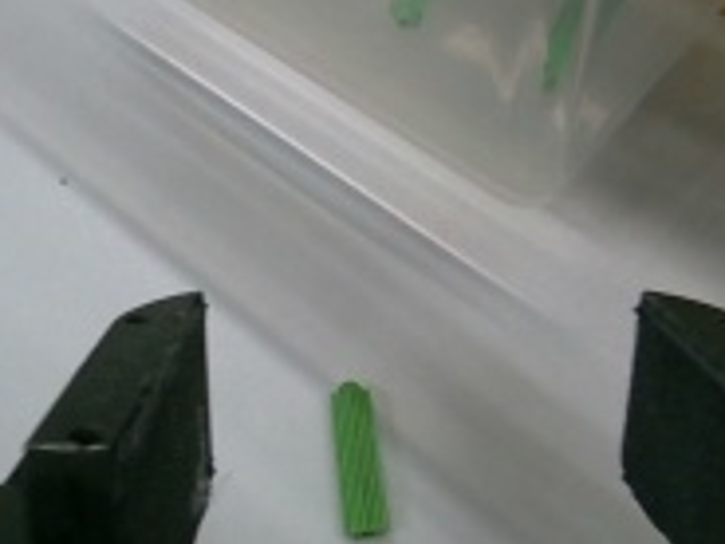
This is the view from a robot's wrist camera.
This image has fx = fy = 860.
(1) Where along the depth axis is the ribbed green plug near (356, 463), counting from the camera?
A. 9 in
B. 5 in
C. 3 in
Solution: B
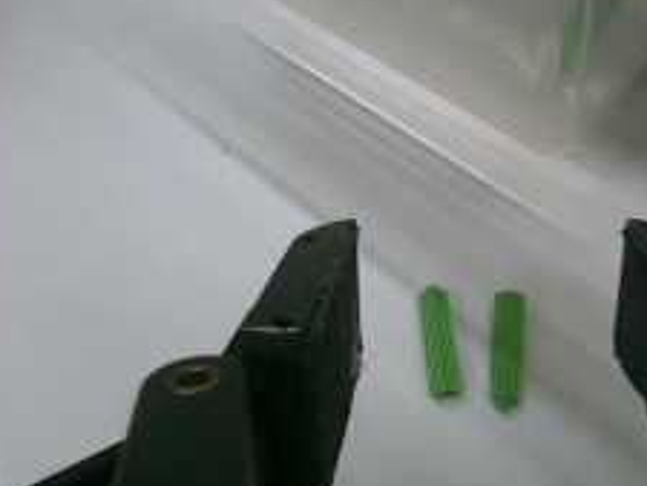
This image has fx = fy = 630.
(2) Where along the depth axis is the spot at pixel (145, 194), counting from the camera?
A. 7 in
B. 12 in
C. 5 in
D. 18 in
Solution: A
